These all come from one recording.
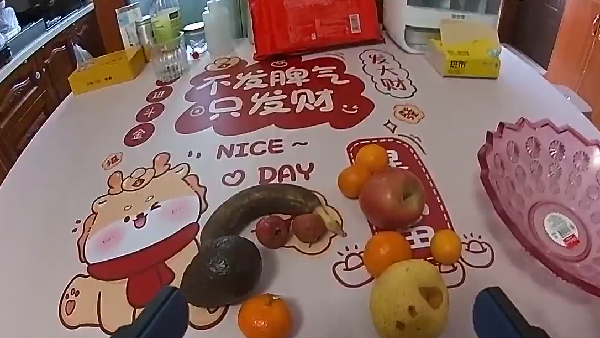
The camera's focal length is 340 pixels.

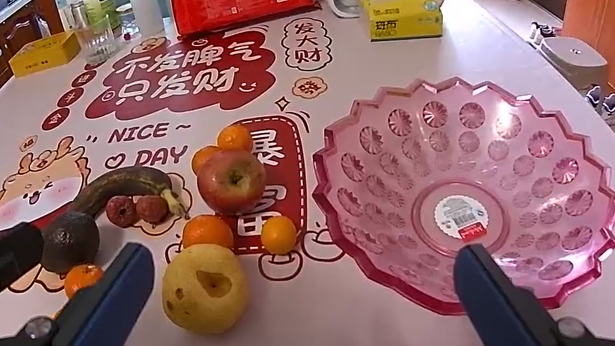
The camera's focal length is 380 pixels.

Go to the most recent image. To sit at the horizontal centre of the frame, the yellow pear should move right.
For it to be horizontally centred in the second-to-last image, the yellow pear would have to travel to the left.
